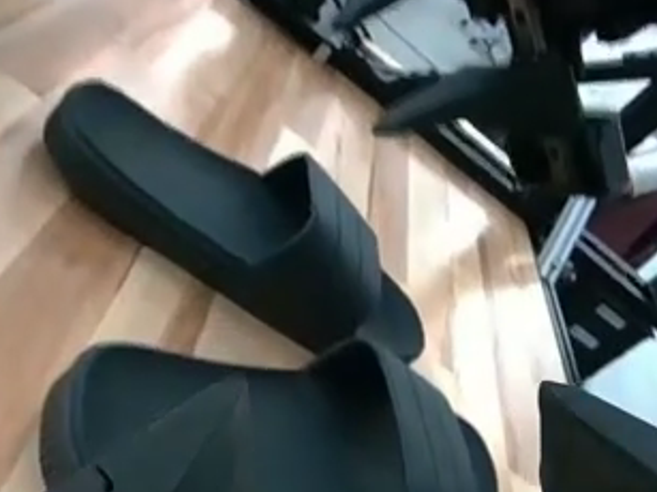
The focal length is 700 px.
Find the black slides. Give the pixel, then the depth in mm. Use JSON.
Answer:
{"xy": [272, 448], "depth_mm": 302}

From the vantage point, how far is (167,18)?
58.9 centimetres

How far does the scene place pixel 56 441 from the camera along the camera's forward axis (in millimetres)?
252

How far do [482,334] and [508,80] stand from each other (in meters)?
0.332

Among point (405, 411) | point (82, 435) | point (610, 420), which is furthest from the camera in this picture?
point (405, 411)

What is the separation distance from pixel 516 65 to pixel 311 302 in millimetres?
167

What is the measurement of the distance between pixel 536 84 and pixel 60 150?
0.229m

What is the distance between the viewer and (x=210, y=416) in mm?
90

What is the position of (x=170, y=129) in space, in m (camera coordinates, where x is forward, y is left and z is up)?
(0.411, 0.092, 0.067)

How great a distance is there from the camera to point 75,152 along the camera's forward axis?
35.0 centimetres

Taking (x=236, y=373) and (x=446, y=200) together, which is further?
(x=446, y=200)

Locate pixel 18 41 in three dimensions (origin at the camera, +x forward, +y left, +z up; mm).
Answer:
(428, 187, 122)

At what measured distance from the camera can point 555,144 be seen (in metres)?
0.297

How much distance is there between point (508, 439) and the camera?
48.1cm

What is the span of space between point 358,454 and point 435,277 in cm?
28.7

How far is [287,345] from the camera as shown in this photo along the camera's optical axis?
1.288 feet

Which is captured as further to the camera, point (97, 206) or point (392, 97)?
point (392, 97)

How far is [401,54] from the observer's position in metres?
0.783
